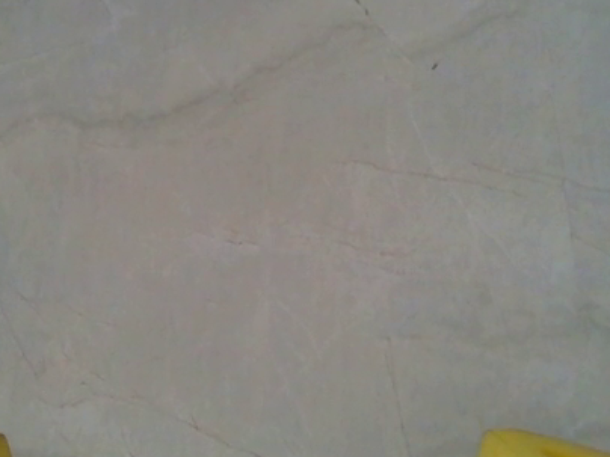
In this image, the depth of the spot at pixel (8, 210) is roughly 34.9 cm.
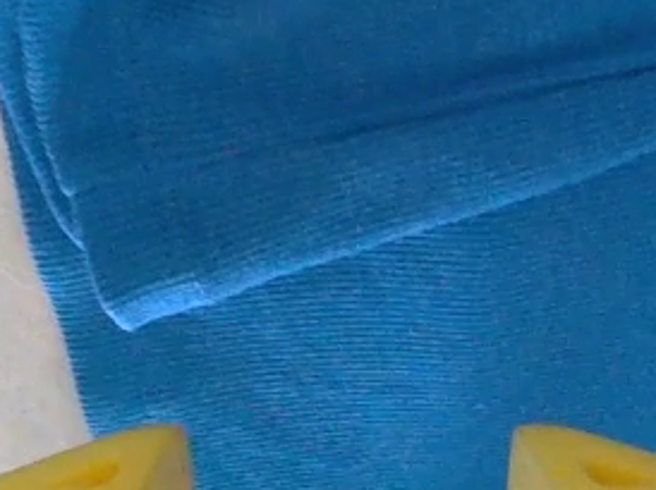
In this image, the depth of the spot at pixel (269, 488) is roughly 21.9 cm.
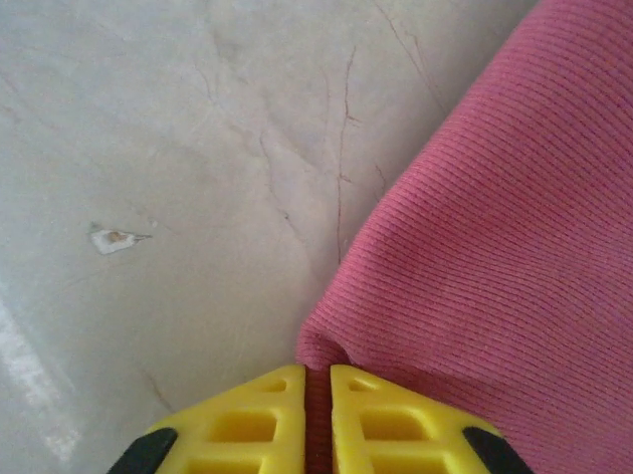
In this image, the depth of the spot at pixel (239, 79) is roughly 8.6 cm.
